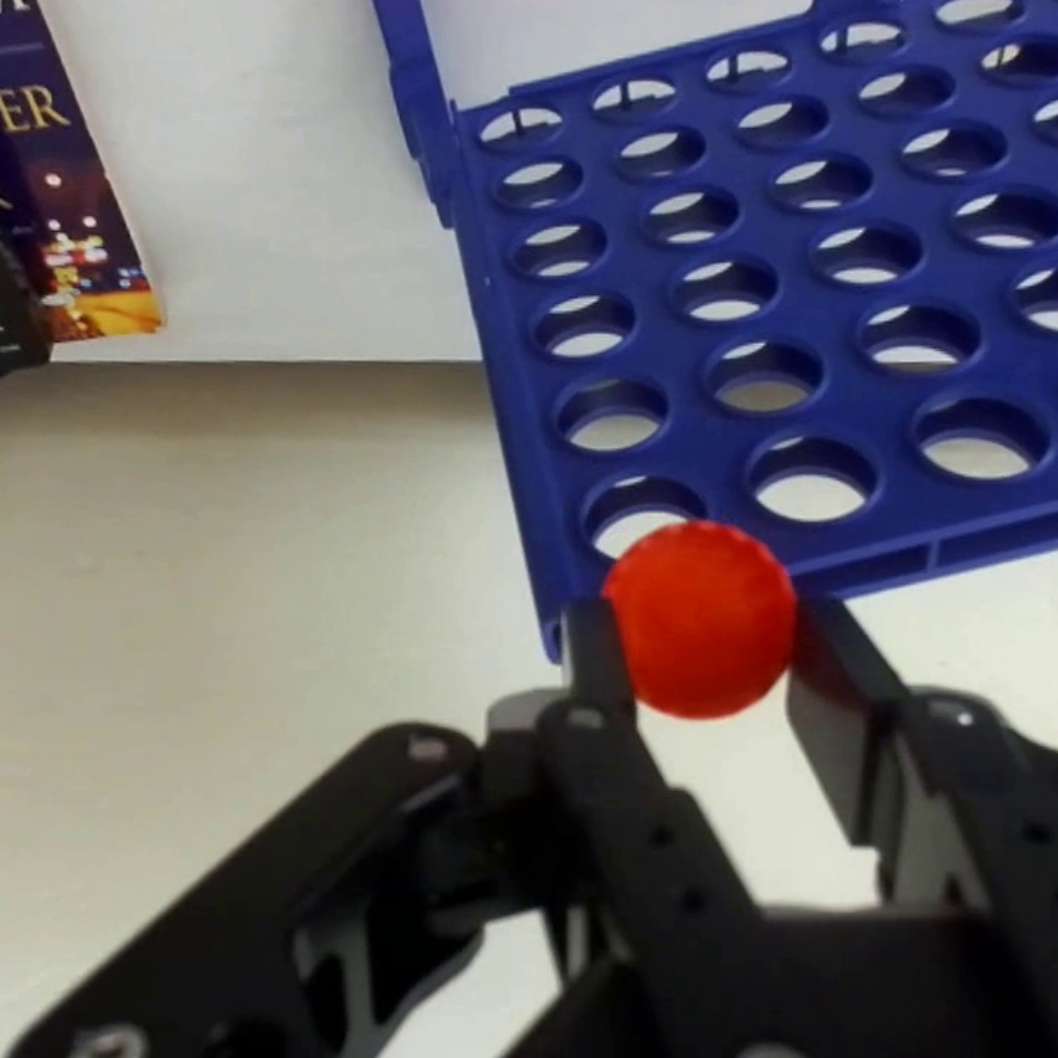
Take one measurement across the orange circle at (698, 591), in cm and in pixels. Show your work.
Real size: about 3.1 cm
Endpoints: (678, 523), (735, 713)
Size in the image = sqrt((735 - 678)^2 + (713 - 523)^2) = 198 px
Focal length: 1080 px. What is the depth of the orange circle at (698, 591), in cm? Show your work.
Distance = focal length * real size / size in the image = 1080 * 3.1 / 198 = 16.9 cm
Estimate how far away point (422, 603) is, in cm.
42.8
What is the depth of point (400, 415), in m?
0.48
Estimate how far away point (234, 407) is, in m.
0.47
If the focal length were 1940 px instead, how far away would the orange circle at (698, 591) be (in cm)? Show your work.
Distance = focal length * real size / size in the image = 1940 * 3.1 / 198 = 30.4 cm
